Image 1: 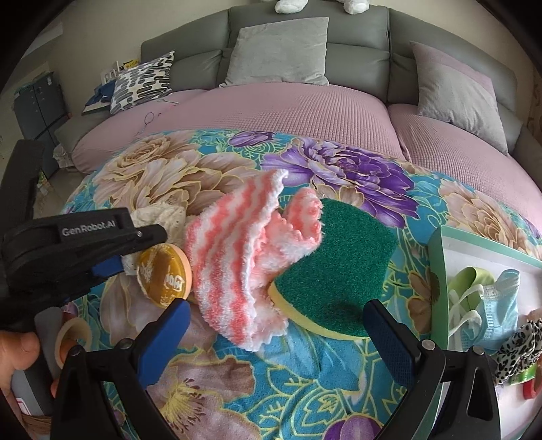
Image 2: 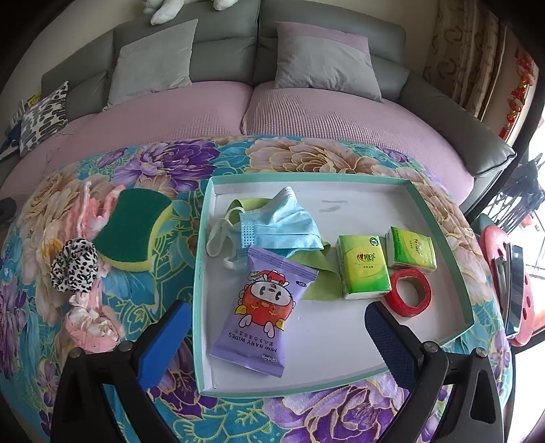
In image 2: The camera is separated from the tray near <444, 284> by 199mm.
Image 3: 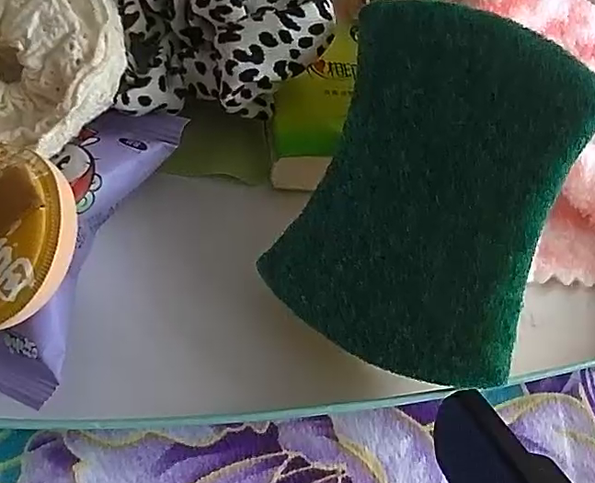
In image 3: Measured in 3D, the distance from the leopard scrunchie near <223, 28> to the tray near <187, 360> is 96mm.
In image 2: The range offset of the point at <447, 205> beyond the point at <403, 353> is 215mm.
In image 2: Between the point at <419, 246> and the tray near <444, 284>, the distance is 69mm.
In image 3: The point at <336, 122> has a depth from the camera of 176mm.
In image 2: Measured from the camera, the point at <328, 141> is 363mm away.
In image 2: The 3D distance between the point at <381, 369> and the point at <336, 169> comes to 279mm.
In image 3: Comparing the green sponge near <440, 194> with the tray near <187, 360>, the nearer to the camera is the green sponge.
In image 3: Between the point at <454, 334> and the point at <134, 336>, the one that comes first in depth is the point at <454, 334>.
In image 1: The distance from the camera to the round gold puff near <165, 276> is 131mm.
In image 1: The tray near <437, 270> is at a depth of 136mm.
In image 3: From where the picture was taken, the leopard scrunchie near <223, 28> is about 149mm away.
